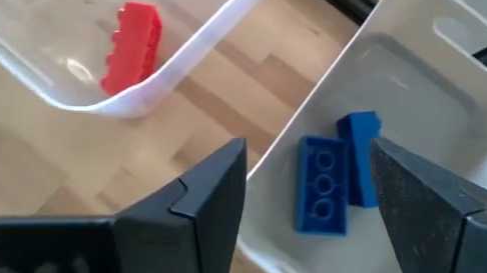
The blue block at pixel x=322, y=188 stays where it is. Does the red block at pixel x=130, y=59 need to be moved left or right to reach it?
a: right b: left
a: right
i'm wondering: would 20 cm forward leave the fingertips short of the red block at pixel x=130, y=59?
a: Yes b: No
b: No
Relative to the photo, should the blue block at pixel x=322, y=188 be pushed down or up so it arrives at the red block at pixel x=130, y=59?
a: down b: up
b: up
